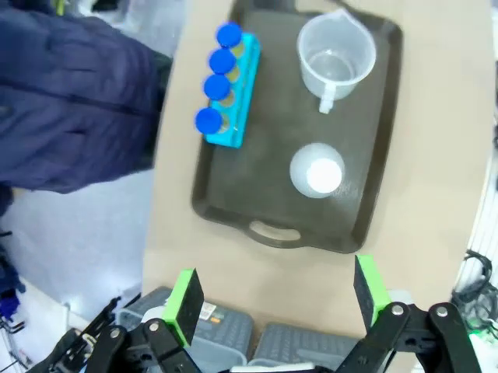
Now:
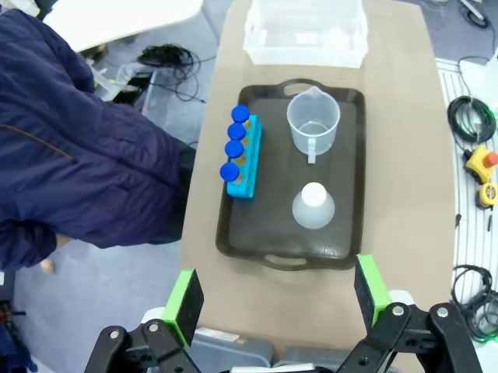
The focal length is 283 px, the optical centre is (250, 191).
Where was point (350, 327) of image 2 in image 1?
[339, 309]
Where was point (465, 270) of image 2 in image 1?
[468, 256]
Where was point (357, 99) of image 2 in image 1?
[393, 35]
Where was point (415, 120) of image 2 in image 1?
[460, 79]
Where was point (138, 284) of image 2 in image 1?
[120, 198]
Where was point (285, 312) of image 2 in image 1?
[268, 287]
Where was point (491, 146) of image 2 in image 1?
out of view
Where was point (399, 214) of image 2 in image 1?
[420, 194]
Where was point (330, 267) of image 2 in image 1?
[328, 248]
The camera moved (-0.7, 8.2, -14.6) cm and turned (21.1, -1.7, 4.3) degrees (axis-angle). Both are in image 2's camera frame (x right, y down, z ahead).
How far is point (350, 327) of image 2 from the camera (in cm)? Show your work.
In image 1: (339, 309)
Lens distortion: too large to triangulate
Estimated depth ≈ 49.6 cm
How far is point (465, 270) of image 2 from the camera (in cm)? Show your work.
In image 1: (468, 256)
Lens distortion: too large to triangulate
Estimated depth ≈ 56.8 cm
